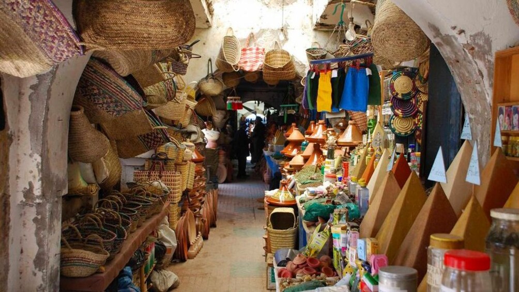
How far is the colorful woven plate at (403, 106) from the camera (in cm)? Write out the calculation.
Edges: (390, 106), (417, 109)
Real size ≈ 22.7 cm
Size in the image = √((417 - 390)² + (109 - 106)²) = 27 px
Focal length ≈ 430 px
Distance from the camera = focal length · real size / size in the image = 430 · 22.7 / 27 = 361.5 cm
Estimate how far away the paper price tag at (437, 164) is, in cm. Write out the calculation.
Edges: (441, 146), (430, 180)
Real size ≈ 12.6 cm
Size in the image = √((441 - 430)² + (180 - 146)²) = 36 px
Distance from the camera = focal length · real size / size in the image = 430 · 12.6 / 36 = 150.5 cm
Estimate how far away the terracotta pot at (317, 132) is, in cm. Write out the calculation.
Edges: (319, 120), (319, 143)
Real size ≈ 31.3 cm
Size in the image = 143 - 120 = 23 px
Distance from the camera = focal length · real size / size in the image = 430 · 31.3 / 23 = 585.2 cm
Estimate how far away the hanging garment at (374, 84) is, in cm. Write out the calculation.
Edges: (374, 64), (374, 105)
Real size ≈ 38.9 cm
Size in the image = 105 - 64 = 41 px
Distance from the camera = focal length · real size / size in the image = 430 · 38.9 / 41 = 408.0 cm
